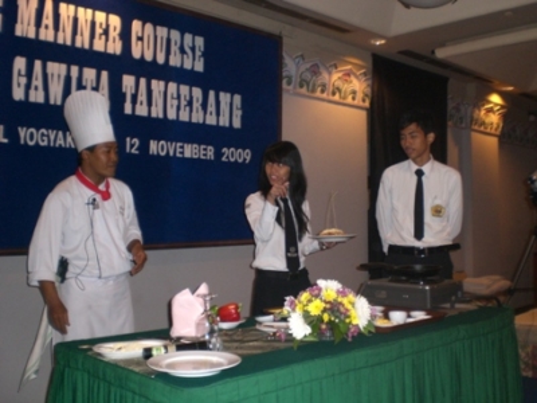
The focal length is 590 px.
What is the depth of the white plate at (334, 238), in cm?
295.0
